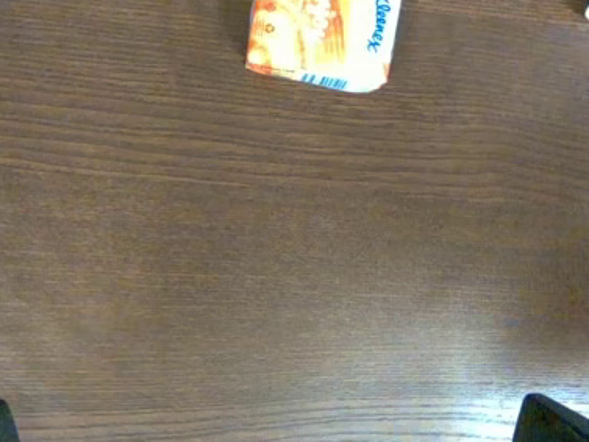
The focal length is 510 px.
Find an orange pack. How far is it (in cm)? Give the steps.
Position in the image: (325, 10)
Endpoints: (251, 13), (394, 38)
Apparent size = √((394 - 251)² + (38 - 13)²) = 145 px
Physical size ≈ 7.5 cm
Distance = focal length × physical size / apparent size = 510 × 7.5 / 145 = 26.4 cm
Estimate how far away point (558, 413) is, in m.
0.083
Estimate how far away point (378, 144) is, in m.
0.295
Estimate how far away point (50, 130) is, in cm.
27.3
